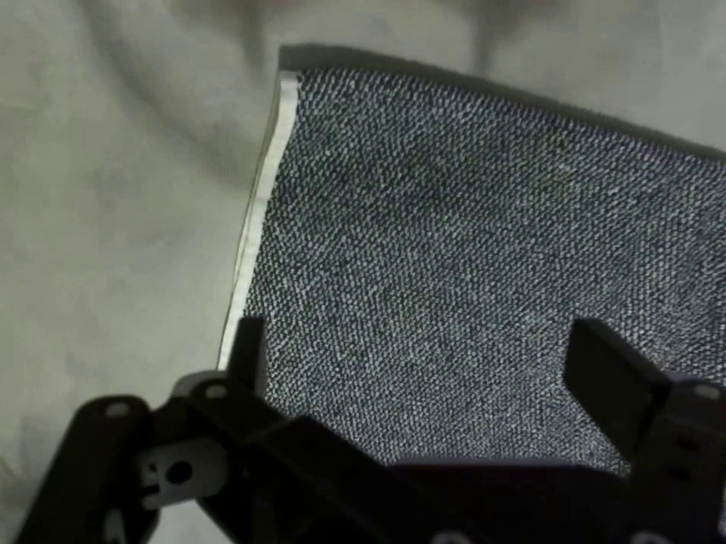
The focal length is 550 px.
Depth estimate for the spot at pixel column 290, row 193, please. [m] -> 0.270m
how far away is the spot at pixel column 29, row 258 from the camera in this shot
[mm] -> 284mm
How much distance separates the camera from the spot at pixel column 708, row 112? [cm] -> 27.6cm
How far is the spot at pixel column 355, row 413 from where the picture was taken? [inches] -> 12.7in
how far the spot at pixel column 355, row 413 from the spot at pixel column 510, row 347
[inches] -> 3.7in
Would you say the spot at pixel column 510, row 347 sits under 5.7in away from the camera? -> no
